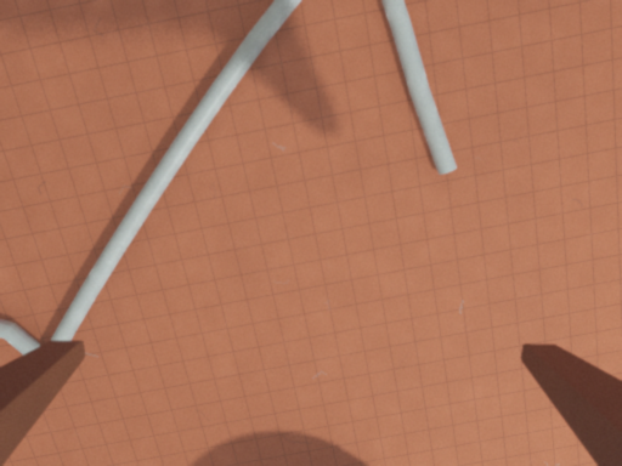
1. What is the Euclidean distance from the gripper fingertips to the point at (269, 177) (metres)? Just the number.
0.081
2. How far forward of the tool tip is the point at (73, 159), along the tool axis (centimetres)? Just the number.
7.4
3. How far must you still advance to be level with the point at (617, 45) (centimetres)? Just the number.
7.7
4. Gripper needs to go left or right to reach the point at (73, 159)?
left
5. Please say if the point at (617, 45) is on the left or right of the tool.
right
